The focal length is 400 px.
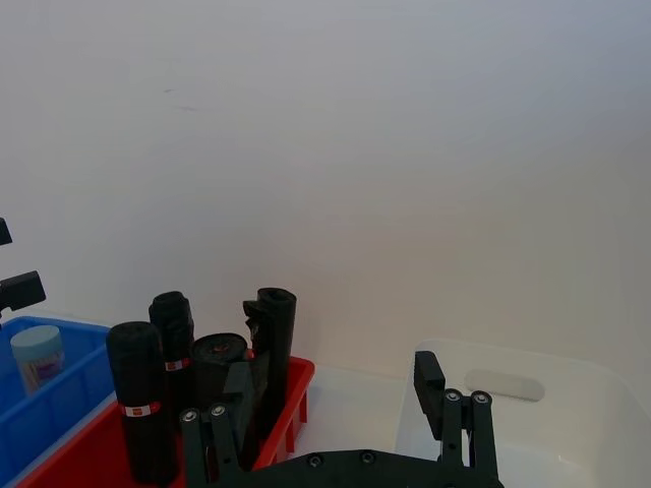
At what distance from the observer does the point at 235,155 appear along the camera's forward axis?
20.84 inches

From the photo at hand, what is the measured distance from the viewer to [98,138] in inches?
22.88

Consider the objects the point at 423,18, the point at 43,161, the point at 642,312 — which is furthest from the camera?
the point at 43,161

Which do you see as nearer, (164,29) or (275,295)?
(275,295)

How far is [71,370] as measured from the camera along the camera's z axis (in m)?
0.449

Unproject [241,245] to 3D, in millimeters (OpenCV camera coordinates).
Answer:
(-117, 1, 570)

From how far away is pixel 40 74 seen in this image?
57.4 centimetres

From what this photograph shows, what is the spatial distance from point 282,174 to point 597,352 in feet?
1.452

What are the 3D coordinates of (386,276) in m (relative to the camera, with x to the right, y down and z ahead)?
(0.081, 0.041, 0.523)

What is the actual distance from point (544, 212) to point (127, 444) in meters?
0.490

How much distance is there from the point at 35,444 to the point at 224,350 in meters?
0.263

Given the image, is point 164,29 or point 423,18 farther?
point 164,29

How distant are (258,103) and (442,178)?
0.244m

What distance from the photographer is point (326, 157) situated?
496 millimetres

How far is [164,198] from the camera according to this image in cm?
58.2

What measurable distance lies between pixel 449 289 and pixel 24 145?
2.200ft

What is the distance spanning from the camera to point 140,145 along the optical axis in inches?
22.25

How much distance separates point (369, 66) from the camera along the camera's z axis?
0.450 m

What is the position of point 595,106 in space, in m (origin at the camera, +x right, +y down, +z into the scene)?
(0.275, -0.140, 0.401)

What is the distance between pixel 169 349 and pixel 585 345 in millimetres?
479

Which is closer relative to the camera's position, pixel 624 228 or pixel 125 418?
pixel 125 418

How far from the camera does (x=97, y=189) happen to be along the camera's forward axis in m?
0.610

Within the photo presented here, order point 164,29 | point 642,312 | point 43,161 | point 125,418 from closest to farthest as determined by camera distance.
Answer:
point 125,418, point 642,312, point 164,29, point 43,161
